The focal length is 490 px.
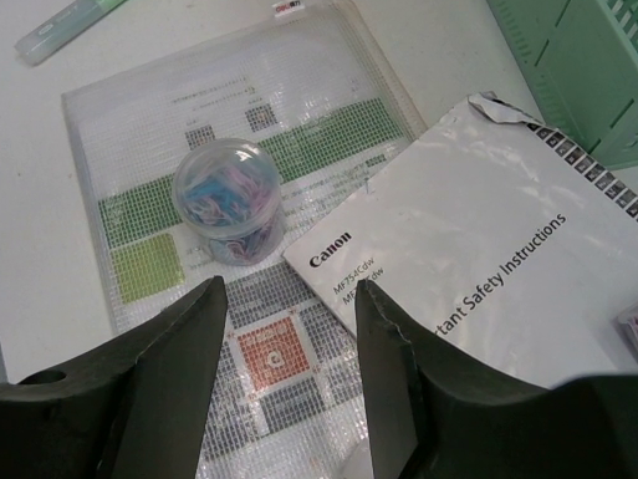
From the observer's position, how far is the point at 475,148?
0.31 metres

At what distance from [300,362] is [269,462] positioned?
0.05 m

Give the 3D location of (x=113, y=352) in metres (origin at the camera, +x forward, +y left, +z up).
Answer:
(0.088, 0.038, -0.021)

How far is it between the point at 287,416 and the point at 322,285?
7.5cm

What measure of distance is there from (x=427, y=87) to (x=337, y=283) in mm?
168

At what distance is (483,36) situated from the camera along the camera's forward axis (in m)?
0.37

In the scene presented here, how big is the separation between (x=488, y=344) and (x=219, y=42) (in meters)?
0.29

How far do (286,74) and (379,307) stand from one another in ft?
0.93

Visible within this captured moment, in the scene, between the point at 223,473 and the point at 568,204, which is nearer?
the point at 223,473

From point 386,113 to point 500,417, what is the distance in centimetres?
31.7

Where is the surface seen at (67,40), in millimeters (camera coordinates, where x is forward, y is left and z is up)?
(387, 204, 161)

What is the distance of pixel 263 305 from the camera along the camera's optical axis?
291 mm

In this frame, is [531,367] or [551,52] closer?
[531,367]

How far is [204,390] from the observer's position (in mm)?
122

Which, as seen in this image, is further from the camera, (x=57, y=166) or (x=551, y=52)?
(x=57, y=166)

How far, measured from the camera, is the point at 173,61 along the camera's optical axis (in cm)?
37.2

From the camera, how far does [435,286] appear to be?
281mm

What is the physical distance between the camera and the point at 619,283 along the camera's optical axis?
0.28 m

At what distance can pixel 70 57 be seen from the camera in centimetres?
38.2

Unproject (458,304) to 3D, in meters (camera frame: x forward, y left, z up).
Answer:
(0.277, -0.079, -0.037)

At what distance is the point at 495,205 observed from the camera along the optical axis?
11.64 inches

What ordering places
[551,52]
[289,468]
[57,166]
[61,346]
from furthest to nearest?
1. [57,166]
2. [551,52]
3. [61,346]
4. [289,468]

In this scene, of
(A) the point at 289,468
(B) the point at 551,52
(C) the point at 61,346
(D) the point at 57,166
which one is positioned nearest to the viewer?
(A) the point at 289,468
